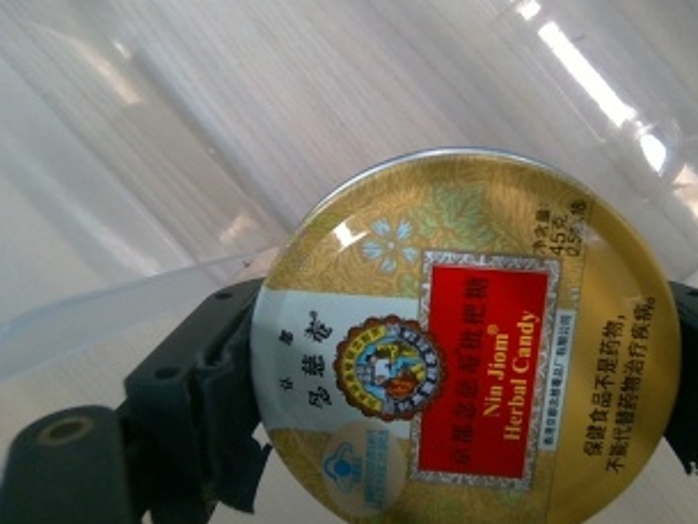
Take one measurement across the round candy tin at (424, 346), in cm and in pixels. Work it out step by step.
Actual span: about 5.9 cm
Edges: (252, 346), (678, 346)
Apparent span = 678 - 252 = 426 px
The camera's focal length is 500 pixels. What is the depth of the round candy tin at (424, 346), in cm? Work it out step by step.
Depth = focal length * actual span / apparent span = 500 * 5.9 / 426 = 6.9 cm
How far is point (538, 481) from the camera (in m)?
0.071
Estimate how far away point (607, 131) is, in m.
0.143
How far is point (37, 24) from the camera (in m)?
0.142
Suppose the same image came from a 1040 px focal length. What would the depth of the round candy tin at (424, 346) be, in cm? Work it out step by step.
Depth = focal length * actual span / apparent span = 1040 * 5.9 / 426 = 14.4 cm
